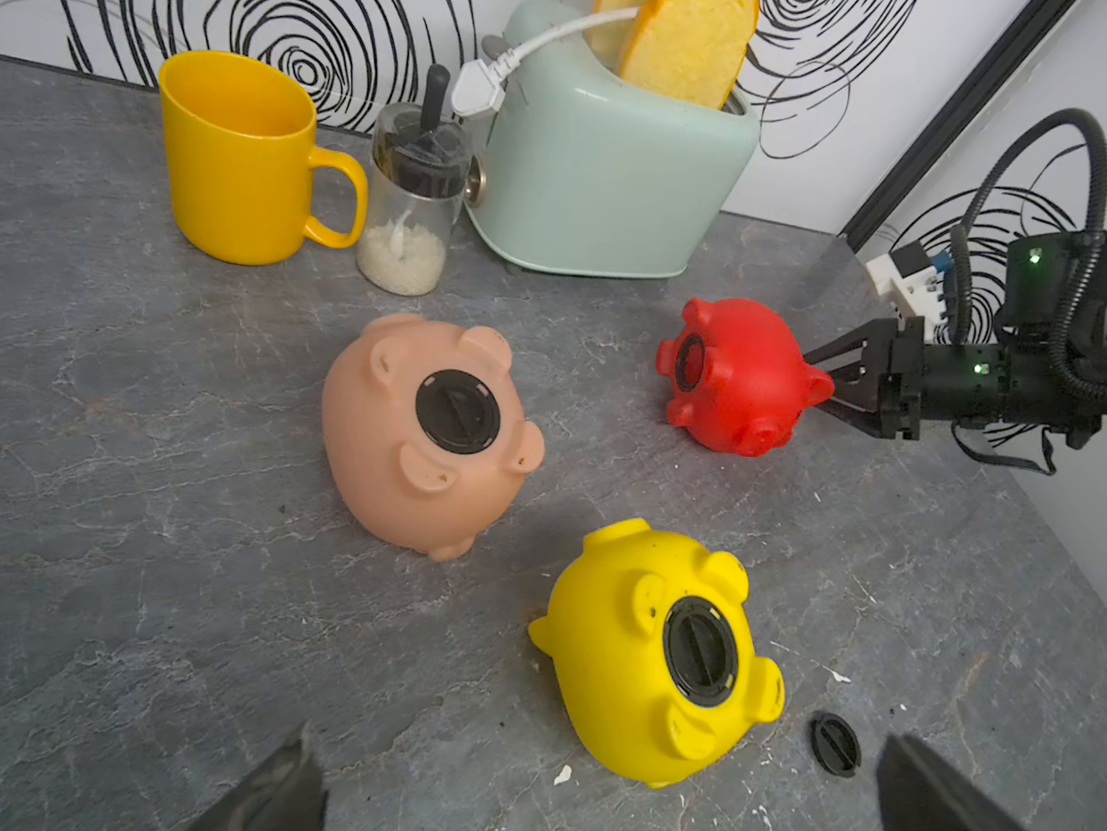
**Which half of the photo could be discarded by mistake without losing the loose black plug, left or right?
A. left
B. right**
A.

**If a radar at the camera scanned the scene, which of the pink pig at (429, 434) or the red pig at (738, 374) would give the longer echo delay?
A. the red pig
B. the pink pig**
A.

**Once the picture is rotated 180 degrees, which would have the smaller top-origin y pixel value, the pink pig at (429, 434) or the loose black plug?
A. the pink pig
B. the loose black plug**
B.

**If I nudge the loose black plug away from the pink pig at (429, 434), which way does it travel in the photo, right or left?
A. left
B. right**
B.

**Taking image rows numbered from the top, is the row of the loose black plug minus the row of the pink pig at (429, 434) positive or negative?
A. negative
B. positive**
B.

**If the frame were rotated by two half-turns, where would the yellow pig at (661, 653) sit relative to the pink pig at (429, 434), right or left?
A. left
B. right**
B.

